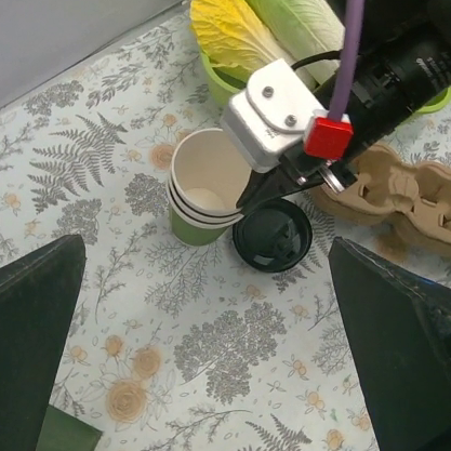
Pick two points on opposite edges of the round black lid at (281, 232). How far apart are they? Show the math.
True size ≈ 9.3 cm
Endpoints: (242, 259), (306, 216)
Size in the image = √((306 − 242)² + (259 − 216)²) = 77 px
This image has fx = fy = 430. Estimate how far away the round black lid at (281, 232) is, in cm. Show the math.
Distance from the camera = focal length × true size ÷ size in the image = 430 × 9.3 ÷ 77 = 51.9 cm
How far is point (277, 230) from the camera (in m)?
0.516
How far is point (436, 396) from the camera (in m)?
0.081
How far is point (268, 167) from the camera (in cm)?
23.1
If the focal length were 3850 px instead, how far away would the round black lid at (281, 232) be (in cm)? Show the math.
Distance from the camera = focal length × true size ÷ size in the image = 3850 × 9.3 ÷ 77 = 465.0 cm
